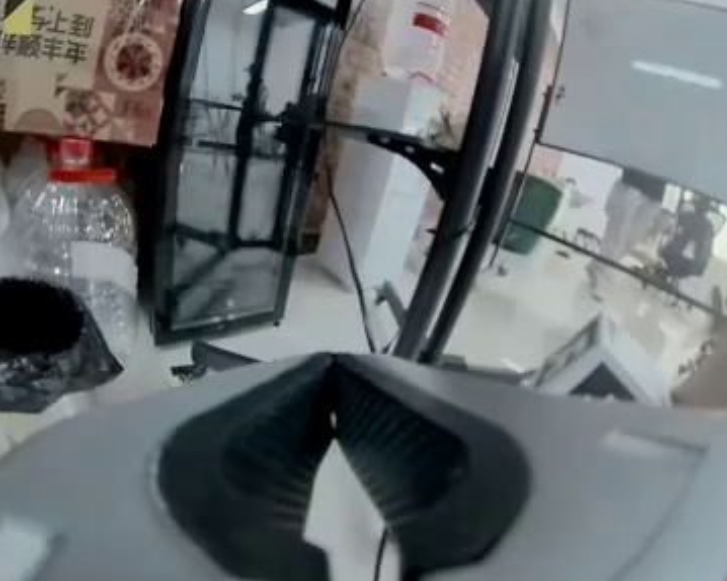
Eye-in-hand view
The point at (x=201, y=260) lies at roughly 60 centimeters from the camera.
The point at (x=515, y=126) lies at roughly 53 centimeters from the camera.
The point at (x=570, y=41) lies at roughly 106 centimeters from the camera.
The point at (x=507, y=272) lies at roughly 187 centimeters from the camera.
